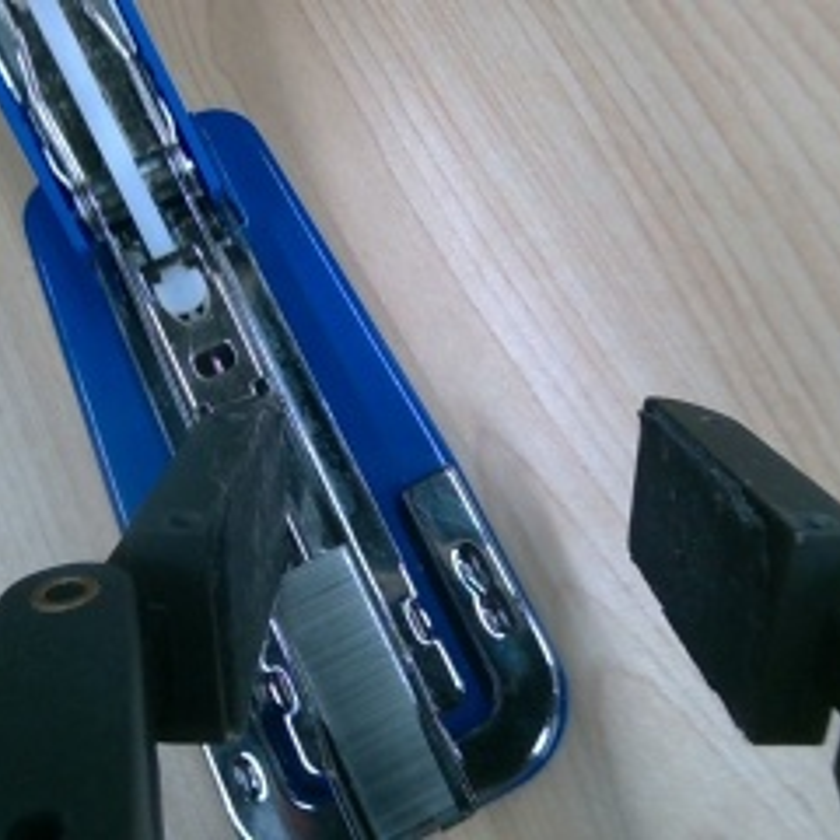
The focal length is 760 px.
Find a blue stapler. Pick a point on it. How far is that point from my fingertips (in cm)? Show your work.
Where the fingertips would meet: pixel (461, 463), depth ≈ 11.2 cm
Blue stapler: pixel (411, 698), depth ≈ 10.8 cm
Ahead = object depth - fingertip depth = 10.8 - 11.2 = -0.4 cm
Right of the fingertips ≈ -0.7 cm
Down from the fingertips ≈ 3.3 cm
Distance = sqrt(ahead^2 + right^2 + down^2) = sqrt((-0.4)^2 + (-0.7)^2 + 3.3^2) = 3.4 cm
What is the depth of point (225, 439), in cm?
8.6
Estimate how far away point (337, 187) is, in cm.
15.5
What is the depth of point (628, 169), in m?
0.156
